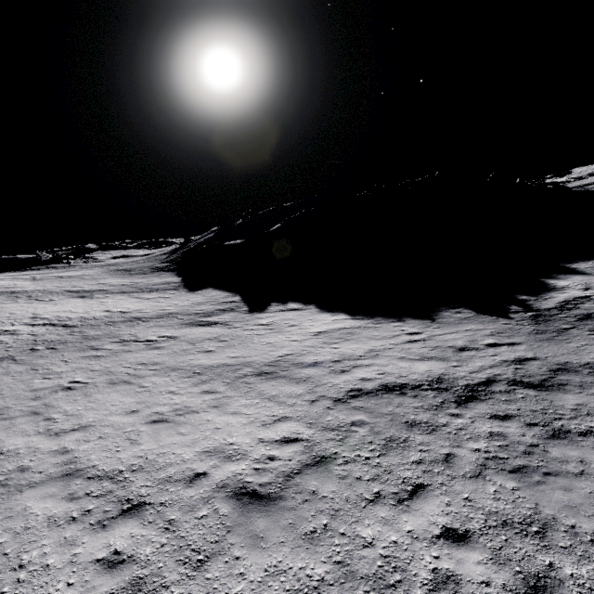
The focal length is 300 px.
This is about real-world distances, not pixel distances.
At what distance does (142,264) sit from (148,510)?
205 ft

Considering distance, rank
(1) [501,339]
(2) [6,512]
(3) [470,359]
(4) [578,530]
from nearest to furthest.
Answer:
(4) [578,530], (2) [6,512], (3) [470,359], (1) [501,339]

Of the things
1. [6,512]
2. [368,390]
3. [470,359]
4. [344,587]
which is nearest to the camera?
[344,587]

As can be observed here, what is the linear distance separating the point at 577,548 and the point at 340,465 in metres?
4.18

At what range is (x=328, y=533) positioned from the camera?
540cm

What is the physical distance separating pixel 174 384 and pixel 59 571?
22.1ft

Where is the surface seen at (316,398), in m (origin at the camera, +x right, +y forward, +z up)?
(0.67, 9.95, -3.41)

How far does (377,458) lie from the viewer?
23.6 feet

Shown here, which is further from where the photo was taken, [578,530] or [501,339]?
[501,339]

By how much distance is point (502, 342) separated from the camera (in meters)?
12.6

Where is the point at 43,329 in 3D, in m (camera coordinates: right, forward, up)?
(-16.47, 19.27, -2.14)

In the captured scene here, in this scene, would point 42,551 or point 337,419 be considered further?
point 337,419

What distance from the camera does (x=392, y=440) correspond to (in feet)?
25.4

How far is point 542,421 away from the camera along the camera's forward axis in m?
7.79

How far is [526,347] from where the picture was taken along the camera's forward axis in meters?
11.9

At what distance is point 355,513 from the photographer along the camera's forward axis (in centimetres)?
577

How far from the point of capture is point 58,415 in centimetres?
945

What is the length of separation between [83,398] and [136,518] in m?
6.49

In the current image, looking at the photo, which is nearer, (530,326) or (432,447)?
(432,447)

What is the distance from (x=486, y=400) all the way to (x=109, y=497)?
398 inches

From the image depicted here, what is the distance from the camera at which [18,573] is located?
191 inches

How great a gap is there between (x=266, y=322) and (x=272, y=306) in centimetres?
418

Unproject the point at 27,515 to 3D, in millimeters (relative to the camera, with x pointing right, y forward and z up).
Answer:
(-5337, 5879, -4327)
